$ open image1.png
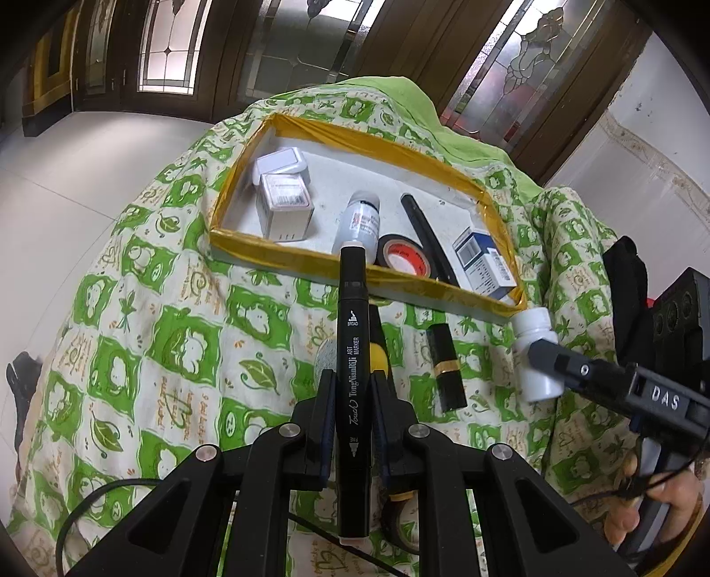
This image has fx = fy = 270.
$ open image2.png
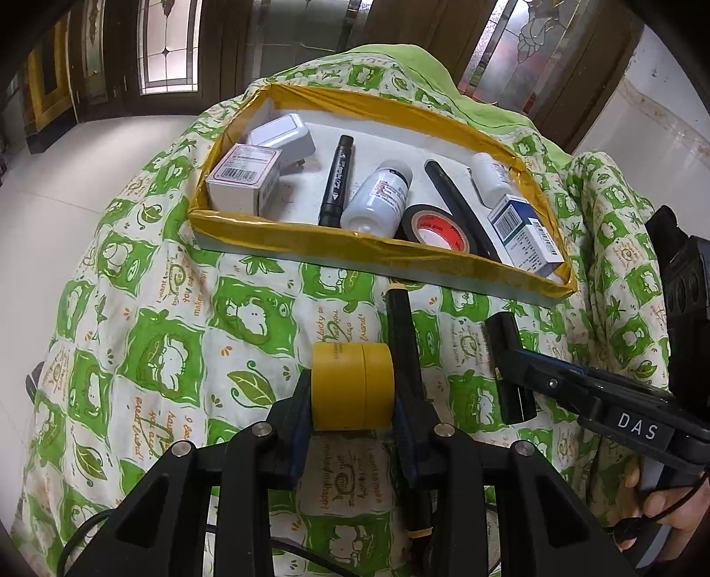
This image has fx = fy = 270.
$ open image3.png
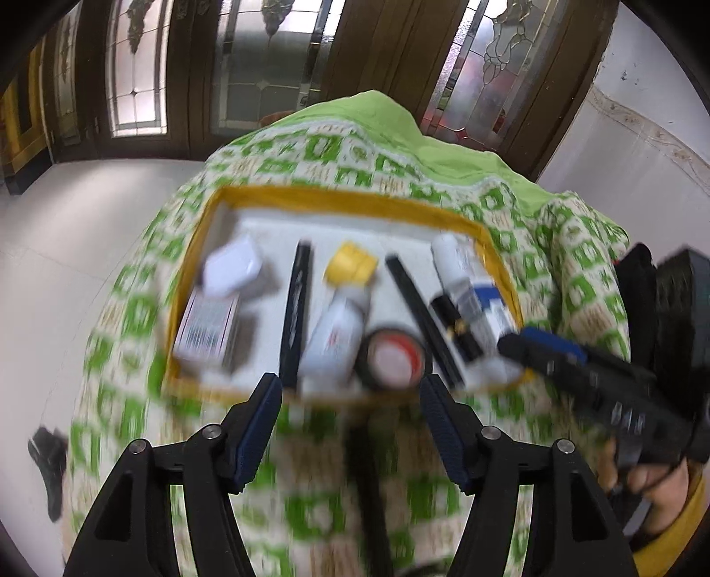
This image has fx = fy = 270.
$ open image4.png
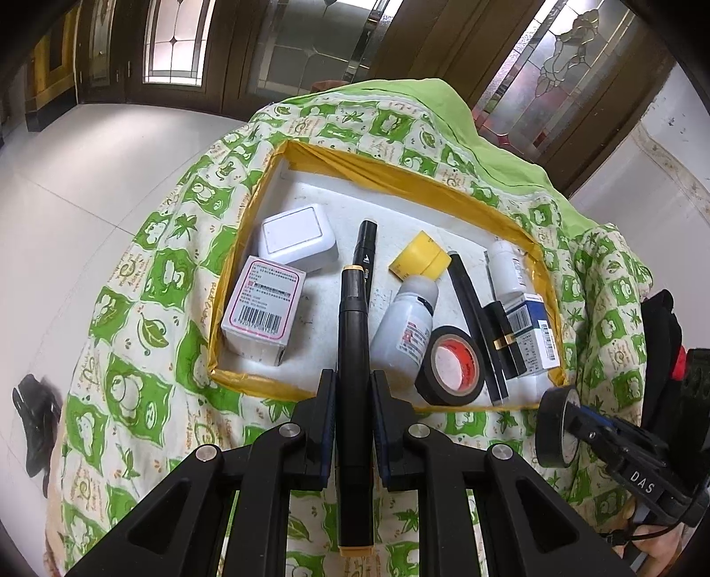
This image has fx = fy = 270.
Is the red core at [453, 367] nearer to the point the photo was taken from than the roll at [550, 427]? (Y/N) N
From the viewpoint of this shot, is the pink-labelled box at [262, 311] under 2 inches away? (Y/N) N
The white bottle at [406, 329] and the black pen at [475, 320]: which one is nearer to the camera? The white bottle
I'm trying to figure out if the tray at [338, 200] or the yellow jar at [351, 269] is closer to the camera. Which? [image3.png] The yellow jar
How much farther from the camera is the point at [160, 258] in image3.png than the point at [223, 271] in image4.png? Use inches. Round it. 3 inches
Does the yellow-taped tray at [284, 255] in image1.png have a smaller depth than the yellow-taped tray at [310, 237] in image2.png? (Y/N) N
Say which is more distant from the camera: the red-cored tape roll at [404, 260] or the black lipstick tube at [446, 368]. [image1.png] The red-cored tape roll
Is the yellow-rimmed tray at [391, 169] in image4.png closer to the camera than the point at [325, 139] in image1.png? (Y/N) Y
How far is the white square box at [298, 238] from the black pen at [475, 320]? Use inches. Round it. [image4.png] 6 inches
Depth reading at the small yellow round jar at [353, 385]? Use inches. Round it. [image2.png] 4 inches
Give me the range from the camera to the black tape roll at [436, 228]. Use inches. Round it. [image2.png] 8 inches
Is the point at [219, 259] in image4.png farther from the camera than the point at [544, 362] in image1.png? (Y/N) Y
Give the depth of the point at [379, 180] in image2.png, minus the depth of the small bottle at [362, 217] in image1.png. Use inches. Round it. -2 inches
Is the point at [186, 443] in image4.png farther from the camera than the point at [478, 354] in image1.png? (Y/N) N
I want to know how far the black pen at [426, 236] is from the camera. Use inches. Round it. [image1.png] 11 inches
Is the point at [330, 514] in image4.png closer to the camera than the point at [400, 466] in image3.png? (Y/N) Y
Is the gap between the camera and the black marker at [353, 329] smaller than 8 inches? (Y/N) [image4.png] Y
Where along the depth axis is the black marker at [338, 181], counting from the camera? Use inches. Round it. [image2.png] 7 inches
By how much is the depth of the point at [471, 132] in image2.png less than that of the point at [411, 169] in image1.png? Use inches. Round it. 3 inches
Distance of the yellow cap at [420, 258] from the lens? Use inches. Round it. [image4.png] 7 inches
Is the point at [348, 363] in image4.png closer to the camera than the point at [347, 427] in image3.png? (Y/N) Y
